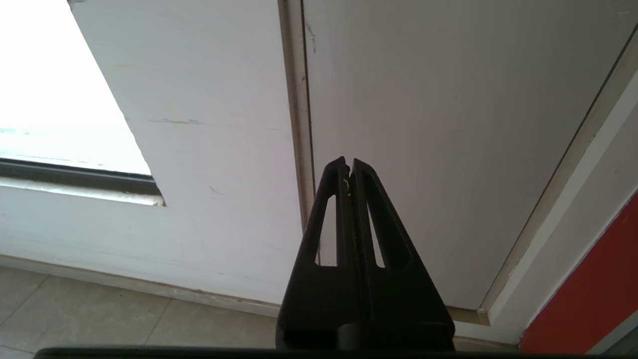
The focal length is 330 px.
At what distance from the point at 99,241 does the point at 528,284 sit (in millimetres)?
1333

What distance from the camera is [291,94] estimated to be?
2.063 ft

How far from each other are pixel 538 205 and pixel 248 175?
0.647 metres

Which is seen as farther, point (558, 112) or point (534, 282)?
point (534, 282)

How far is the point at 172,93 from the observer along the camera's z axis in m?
0.665

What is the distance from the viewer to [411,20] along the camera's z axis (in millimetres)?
518

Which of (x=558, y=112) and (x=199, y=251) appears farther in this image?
(x=199, y=251)

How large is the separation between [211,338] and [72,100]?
0.863 metres

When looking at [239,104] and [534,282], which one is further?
[534,282]

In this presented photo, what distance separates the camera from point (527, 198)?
69.0 centimetres

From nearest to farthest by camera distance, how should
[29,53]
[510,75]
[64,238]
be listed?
[510,75] < [29,53] < [64,238]

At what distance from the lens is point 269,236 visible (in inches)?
35.77

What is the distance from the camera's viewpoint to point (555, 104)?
0.555 m

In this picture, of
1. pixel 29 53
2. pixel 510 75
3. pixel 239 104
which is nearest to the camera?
pixel 510 75

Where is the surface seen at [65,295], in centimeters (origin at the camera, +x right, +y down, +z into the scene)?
(-102.5, 45.9, 130.1)

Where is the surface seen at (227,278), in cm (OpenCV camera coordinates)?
(-31.4, 32.8, 111.0)

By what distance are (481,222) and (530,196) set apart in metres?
0.118

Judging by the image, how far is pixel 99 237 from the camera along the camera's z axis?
111.4cm

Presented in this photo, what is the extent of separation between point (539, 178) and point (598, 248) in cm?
19.1

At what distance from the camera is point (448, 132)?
2.065ft

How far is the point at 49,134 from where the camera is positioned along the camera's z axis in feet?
3.057

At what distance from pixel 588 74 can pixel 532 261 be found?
436mm

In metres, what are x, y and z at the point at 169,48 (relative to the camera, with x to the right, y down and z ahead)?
(-0.277, -0.249, 0.600)
